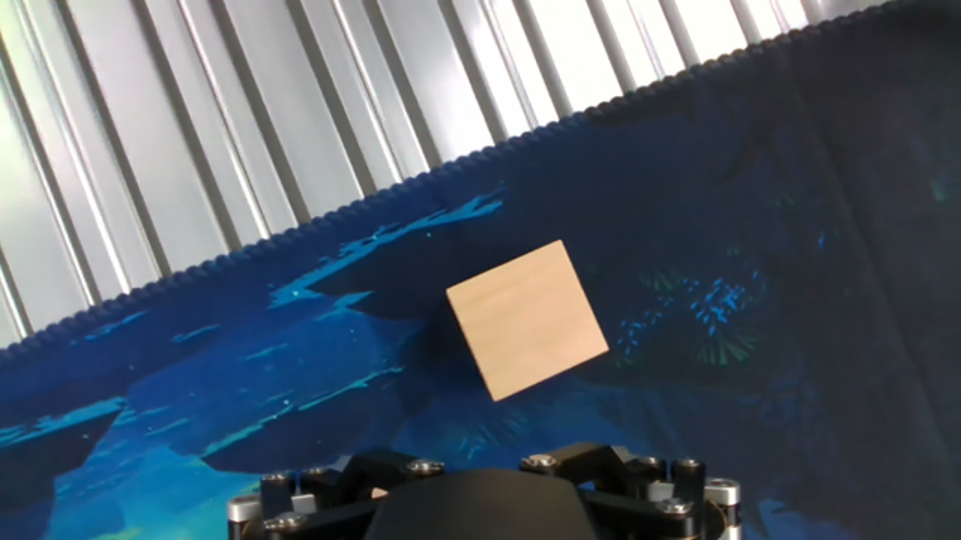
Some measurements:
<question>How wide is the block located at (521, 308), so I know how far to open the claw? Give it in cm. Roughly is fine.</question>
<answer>6</answer>
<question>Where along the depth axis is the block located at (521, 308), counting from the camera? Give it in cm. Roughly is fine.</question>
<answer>33</answer>
